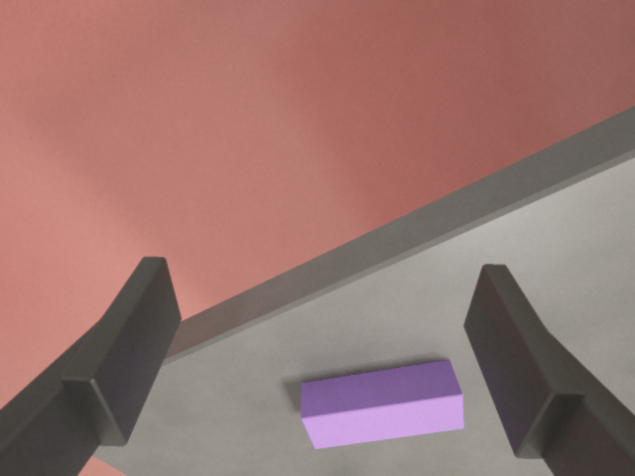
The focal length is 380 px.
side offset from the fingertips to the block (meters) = right by 0.029
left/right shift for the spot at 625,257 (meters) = right by 0.127
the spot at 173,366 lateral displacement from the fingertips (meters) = left by 0.076
